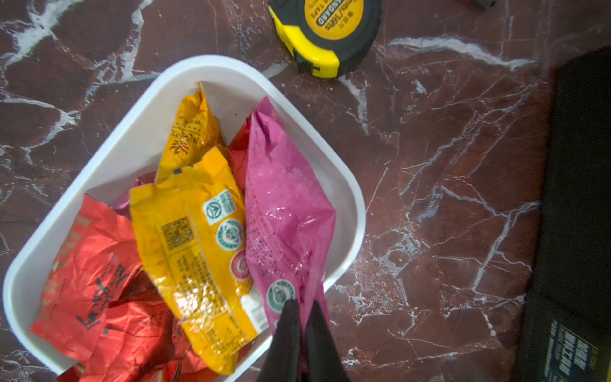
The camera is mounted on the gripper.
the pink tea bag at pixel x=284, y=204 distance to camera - 10.4 cm.
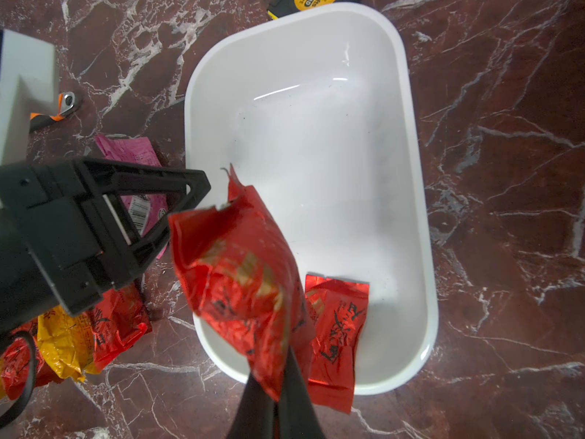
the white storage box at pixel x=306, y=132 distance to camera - 23.9 cm.
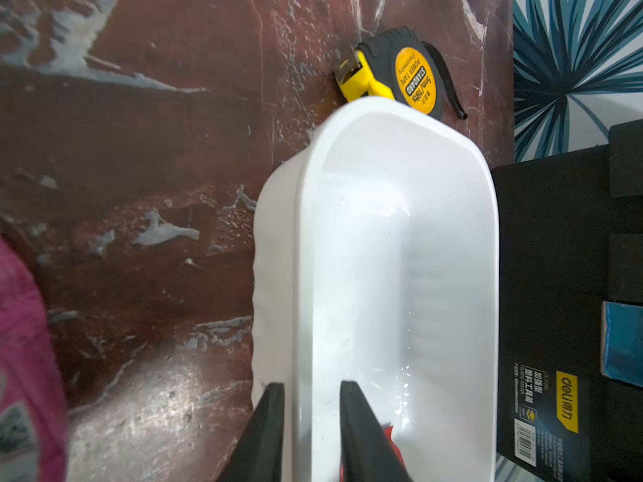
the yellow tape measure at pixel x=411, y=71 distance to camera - 17.8 cm.
